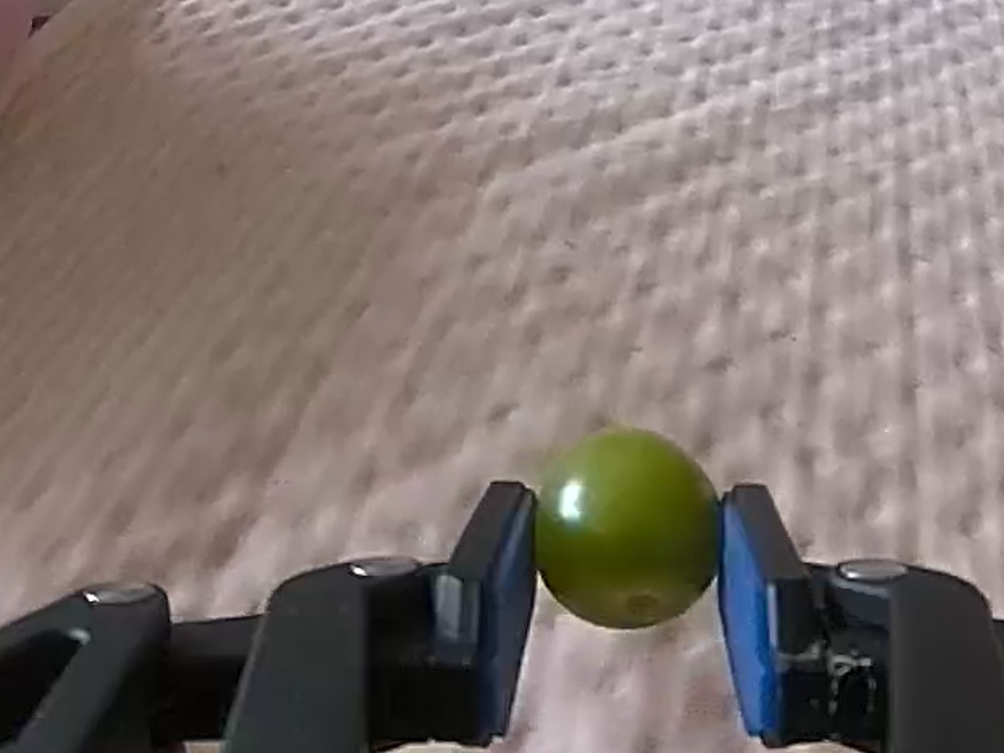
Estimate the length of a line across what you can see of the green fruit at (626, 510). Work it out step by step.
True size ≈ 2.6 cm
Opposite edges: (626, 429), (626, 628)
Apparent size = 628 - 429 = 199 px
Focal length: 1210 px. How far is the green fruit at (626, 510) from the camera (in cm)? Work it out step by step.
Distance from the camera = focal length × true size / apparent size = 1210 × 2.6 / 199 = 15.8 cm
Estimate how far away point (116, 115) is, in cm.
40.8
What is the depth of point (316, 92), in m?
0.425
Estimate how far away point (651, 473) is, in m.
0.152
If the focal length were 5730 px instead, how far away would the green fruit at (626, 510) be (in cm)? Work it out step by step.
Distance from the camera = focal length × true size / apparent size = 5730 × 2.6 / 199 = 74.9 cm
